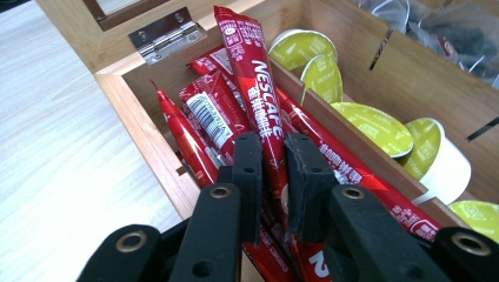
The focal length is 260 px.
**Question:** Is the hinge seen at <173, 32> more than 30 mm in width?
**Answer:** No.

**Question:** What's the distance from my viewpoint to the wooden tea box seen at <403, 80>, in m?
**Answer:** 0.157 m.

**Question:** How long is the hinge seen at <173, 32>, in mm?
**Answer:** 38 mm.

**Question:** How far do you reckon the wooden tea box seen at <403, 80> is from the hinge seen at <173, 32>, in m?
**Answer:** 0.144 m.

